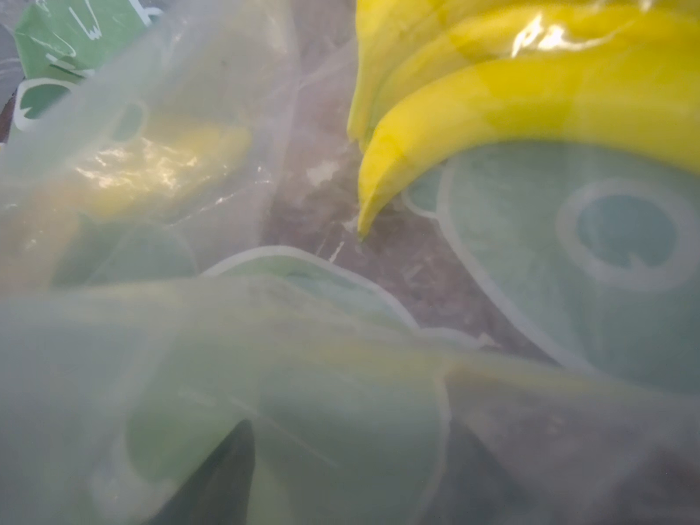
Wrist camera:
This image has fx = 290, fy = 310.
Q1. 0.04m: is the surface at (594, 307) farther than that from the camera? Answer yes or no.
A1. Yes

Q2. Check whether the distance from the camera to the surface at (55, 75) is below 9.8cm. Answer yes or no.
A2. No

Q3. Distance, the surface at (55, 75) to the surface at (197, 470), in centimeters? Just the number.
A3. 26.1

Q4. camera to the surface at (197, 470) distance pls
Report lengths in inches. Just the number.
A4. 2.8

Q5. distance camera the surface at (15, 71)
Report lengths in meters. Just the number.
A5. 0.430

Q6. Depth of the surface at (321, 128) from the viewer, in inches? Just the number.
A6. 6.9

